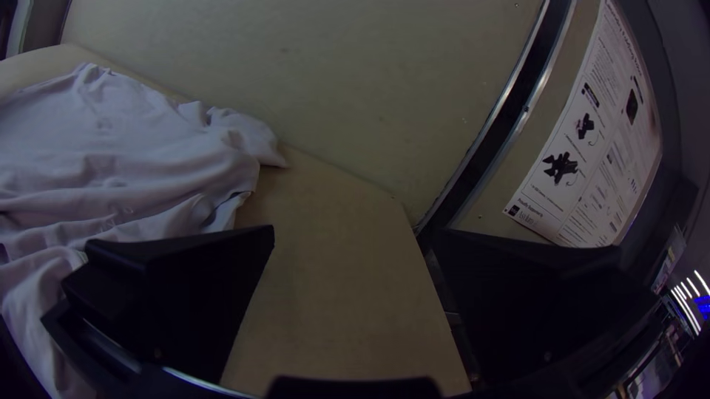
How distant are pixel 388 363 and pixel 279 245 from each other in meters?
0.18

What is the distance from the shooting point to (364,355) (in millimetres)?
193

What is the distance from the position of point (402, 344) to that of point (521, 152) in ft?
1.95

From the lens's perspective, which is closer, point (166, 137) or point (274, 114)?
point (166, 137)

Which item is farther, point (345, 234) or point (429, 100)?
point (429, 100)

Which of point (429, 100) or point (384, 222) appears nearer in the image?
point (384, 222)

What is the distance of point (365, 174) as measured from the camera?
598 mm

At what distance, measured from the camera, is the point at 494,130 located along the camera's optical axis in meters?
0.57

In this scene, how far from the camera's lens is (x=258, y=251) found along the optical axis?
9.2cm

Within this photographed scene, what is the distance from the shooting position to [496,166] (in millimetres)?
596

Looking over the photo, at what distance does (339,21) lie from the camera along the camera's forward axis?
18.34 inches

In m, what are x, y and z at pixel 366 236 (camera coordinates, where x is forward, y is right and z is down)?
(0.383, 0.019, 0.105)

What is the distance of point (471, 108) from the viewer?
54.9 centimetres

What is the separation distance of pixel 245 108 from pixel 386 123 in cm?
31.6

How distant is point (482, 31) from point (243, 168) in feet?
1.88

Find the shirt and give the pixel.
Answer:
[126, 163]

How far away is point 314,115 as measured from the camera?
539 mm

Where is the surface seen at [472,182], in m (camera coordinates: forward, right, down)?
(0.622, 0.315, 0.036)
